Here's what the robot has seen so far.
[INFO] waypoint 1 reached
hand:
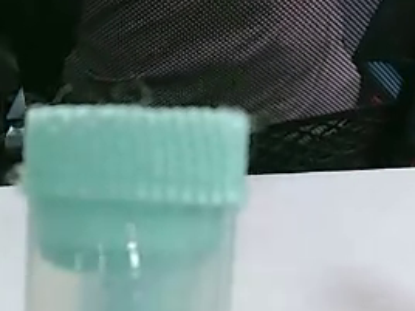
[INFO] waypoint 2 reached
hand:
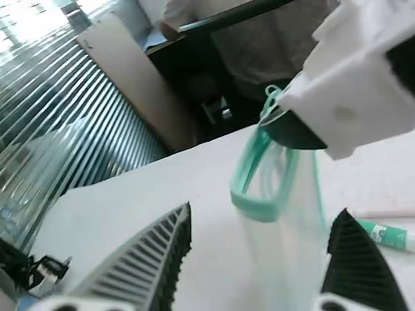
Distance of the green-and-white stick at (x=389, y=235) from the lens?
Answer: 30.4 centimeters
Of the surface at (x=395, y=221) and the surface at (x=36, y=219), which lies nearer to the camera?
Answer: the surface at (x=395, y=221)
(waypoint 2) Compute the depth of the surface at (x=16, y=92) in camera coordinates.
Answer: 69.4 centimeters
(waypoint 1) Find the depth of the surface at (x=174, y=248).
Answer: 10.9 centimeters
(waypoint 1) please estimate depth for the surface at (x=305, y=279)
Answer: 38.8 centimeters
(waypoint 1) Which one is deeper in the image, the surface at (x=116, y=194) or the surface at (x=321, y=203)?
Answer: the surface at (x=321, y=203)
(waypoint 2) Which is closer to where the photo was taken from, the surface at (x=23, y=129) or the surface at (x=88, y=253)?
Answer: the surface at (x=88, y=253)
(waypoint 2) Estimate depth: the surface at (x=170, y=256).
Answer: 10.2 centimeters
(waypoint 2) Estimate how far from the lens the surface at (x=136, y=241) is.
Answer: 10.4 centimeters
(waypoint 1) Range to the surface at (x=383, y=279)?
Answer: 39.5 centimeters
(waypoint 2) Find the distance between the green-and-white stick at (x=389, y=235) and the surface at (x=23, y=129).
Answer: 72.5 centimeters
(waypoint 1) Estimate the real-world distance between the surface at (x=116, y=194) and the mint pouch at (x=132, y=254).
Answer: 1.0 centimeters
